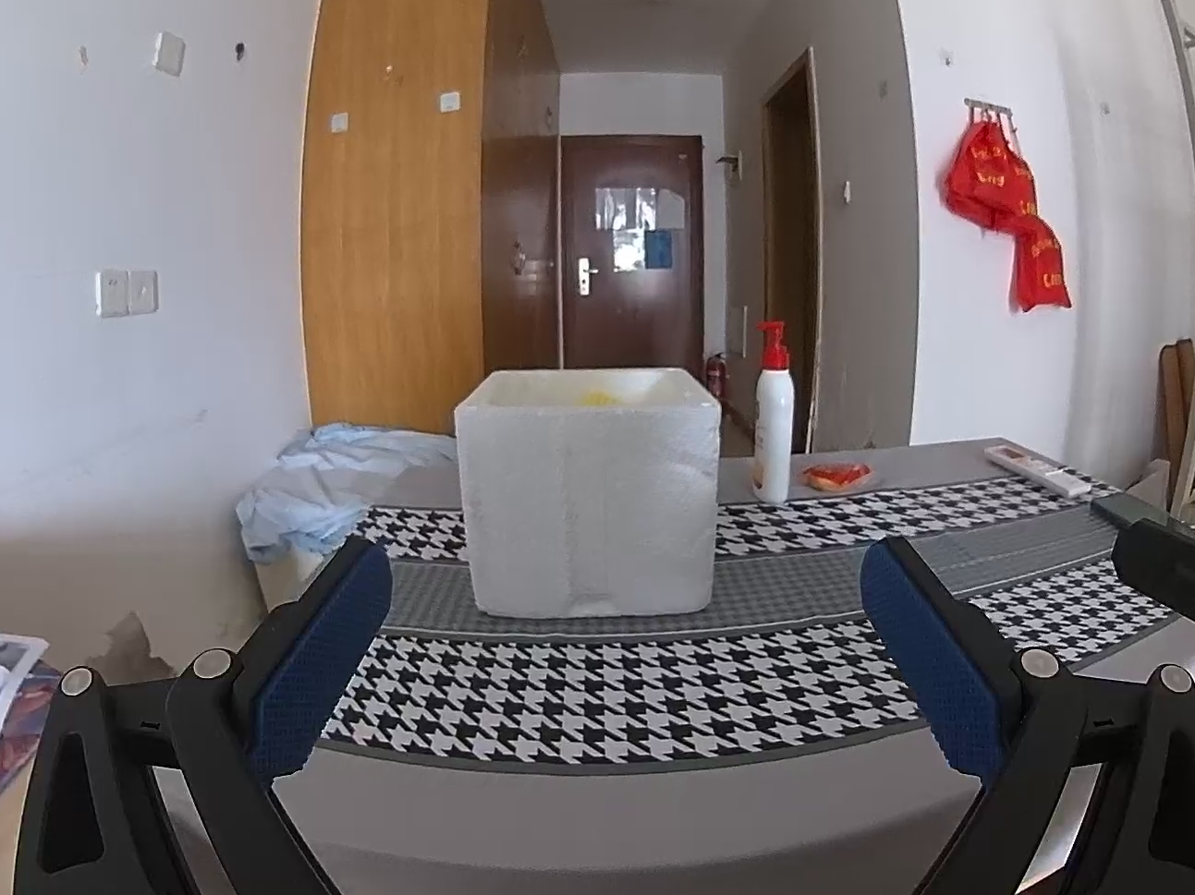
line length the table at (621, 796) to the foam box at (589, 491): 20 cm
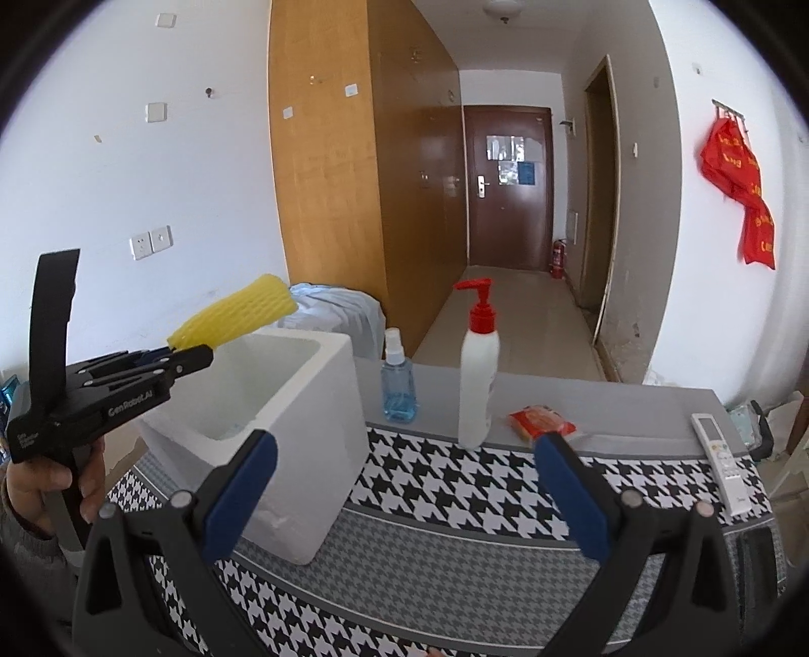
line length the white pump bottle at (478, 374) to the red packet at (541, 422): 12 cm
